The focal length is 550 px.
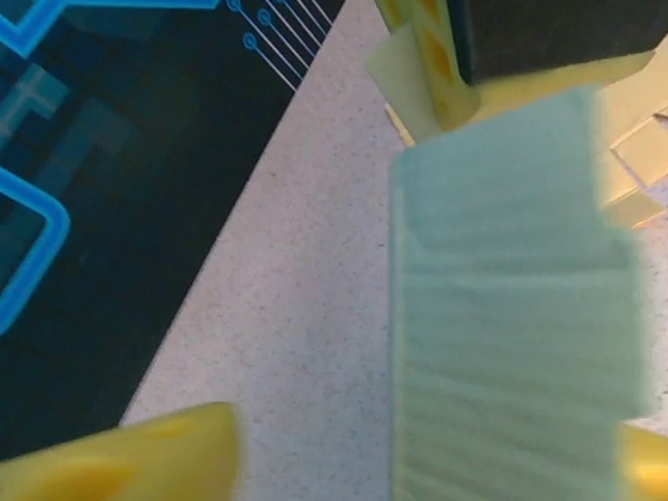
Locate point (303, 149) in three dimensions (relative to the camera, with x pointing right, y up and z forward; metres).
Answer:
(-0.032, 0.112, 0.607)

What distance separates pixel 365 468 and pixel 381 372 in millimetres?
68

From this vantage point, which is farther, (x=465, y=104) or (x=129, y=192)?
(x=129, y=192)

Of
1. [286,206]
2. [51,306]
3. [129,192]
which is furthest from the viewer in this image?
[286,206]

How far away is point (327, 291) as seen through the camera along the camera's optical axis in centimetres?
48.7

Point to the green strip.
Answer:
(512,359)

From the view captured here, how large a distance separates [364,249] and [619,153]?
0.727 feet

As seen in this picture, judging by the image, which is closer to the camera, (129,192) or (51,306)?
(51,306)

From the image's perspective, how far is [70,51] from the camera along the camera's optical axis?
0.485 meters

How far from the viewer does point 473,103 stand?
84mm

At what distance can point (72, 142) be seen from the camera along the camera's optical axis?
49.5 centimetres

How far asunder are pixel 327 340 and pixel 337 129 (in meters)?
0.243

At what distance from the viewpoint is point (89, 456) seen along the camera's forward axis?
76 millimetres

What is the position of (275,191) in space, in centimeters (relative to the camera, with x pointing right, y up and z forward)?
(-6.2, 6.4, 60.0)

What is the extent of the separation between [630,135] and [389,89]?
353mm

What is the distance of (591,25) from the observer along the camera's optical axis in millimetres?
76

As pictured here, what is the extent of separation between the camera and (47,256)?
492 millimetres

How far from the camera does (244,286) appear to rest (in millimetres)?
553
